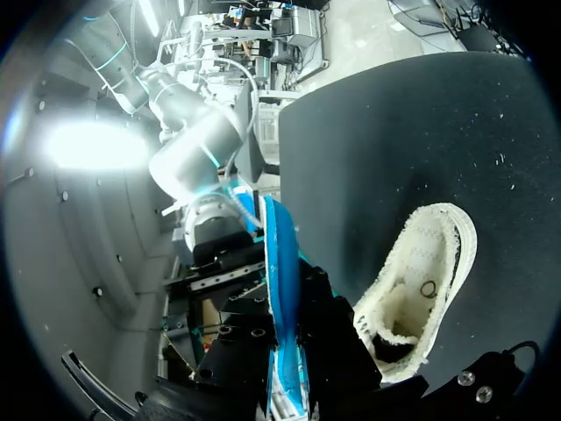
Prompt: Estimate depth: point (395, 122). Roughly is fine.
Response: Point (395, 122) appears at a camera distance of 0.17 m.

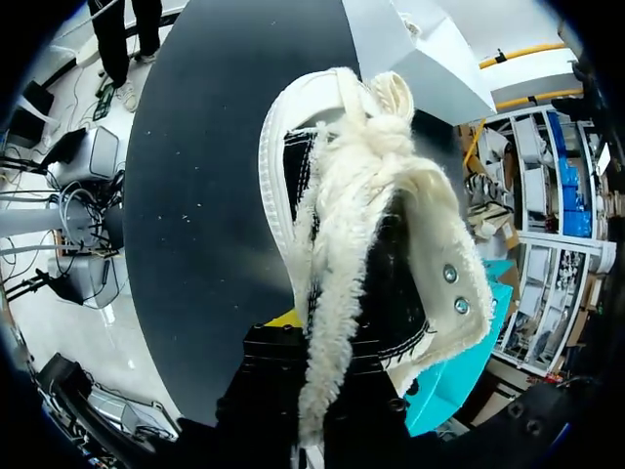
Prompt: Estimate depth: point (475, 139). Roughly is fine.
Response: Point (475, 139) appears at a camera distance of 1.39 m.

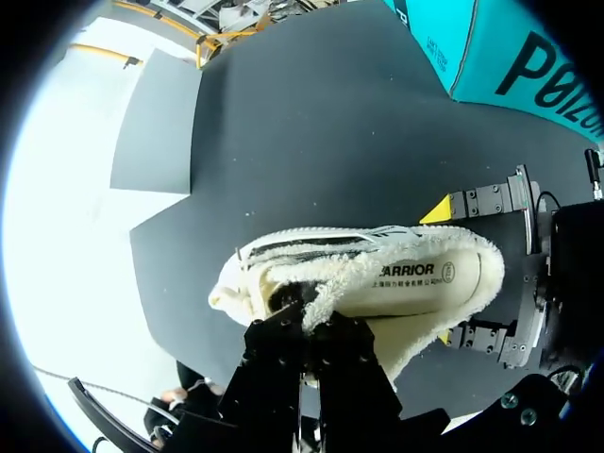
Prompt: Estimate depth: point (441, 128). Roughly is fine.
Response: Point (441, 128) appears at a camera distance of 0.14 m.

